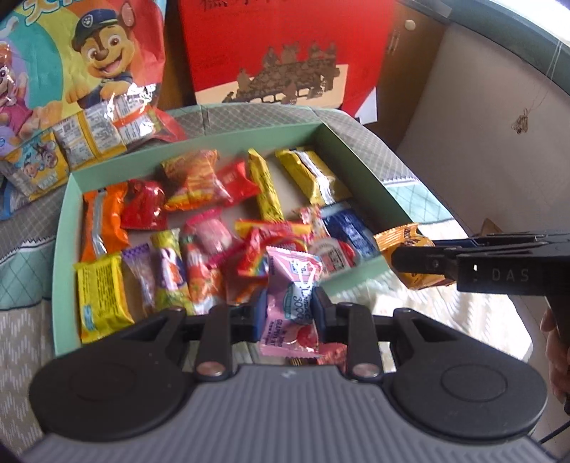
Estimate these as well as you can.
Question: Not the pixel distance, the real one: how far is the pink candy packet at (290, 303) from point (119, 350) (cm)? Roughly is fine.
Answer: roughly 9 centimeters

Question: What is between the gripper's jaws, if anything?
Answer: A small pink and white packet

Question: Tell me if the pink candy packet at (290, 303) is beyond 7 centimeters from the camera. (Y/N)
Answer: Y

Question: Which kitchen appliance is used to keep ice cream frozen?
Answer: A freezer

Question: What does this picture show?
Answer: A black gripper is over a table with an open box of colourful snack packets, with larger bags standing behind it.

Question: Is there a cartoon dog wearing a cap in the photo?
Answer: Yes, a cartoon dog in a cap is printed on a bag at the back.

Question: In this picture, how far from the camera is point (312, 331) (cm)? Roughly is fine.
Answer: roughly 14 centimeters

